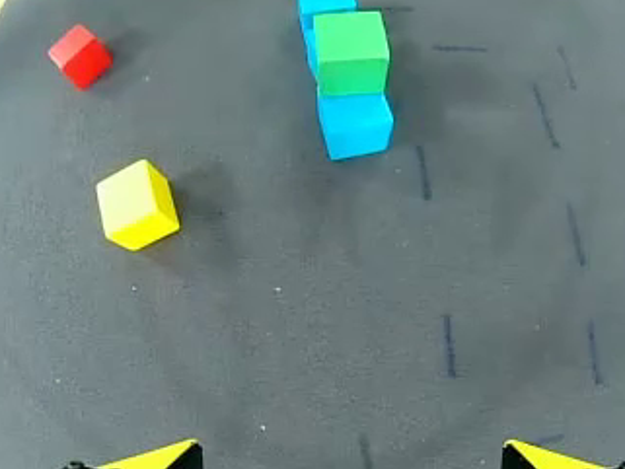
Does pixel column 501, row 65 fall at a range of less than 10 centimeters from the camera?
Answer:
No.
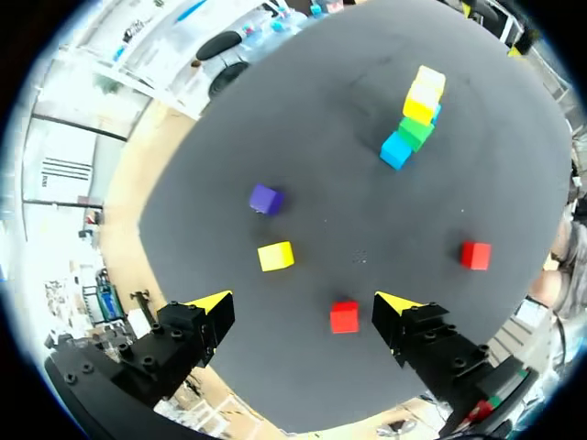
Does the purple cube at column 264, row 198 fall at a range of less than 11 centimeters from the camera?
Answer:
No.
